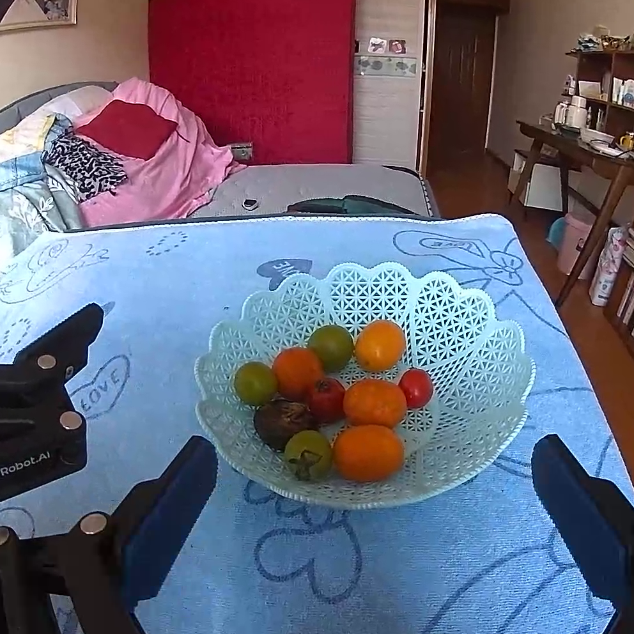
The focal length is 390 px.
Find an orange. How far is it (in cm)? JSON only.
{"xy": [366, 452], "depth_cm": 21.2}
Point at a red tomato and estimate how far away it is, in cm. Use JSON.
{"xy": [415, 383], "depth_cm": 26.3}
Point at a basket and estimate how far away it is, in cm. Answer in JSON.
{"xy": [476, 359], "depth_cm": 27.9}
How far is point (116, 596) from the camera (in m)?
0.046
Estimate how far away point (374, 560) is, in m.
0.189
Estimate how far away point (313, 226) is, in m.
0.533
